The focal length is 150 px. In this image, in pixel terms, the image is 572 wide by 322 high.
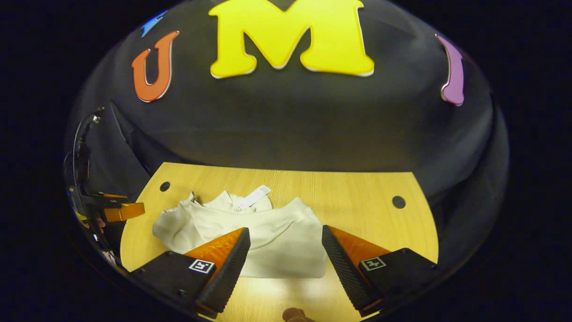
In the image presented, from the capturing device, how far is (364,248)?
84 millimetres

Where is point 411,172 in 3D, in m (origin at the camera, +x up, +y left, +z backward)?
(-0.053, -0.522, -0.456)

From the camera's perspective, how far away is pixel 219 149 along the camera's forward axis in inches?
18.88

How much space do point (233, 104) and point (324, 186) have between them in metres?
0.37

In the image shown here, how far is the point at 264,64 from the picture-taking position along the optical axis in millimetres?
248

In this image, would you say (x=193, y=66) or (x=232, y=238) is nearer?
(x=232, y=238)

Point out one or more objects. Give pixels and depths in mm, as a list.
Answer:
- garment [266, 233]: 318 mm

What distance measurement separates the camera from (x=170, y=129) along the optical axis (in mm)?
422

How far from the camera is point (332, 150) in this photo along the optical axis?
427 mm

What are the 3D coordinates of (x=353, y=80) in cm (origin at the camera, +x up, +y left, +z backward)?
(19.3, -14.3, -24.8)

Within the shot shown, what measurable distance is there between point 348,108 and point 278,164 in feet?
0.99

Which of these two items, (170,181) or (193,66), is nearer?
(193,66)

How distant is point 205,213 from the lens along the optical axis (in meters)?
0.36

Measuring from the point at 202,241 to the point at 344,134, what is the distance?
502 mm

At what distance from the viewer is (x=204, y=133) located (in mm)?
430

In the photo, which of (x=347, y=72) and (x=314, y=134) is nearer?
(x=347, y=72)

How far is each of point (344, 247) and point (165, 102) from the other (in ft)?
1.89

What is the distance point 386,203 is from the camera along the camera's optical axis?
371 mm
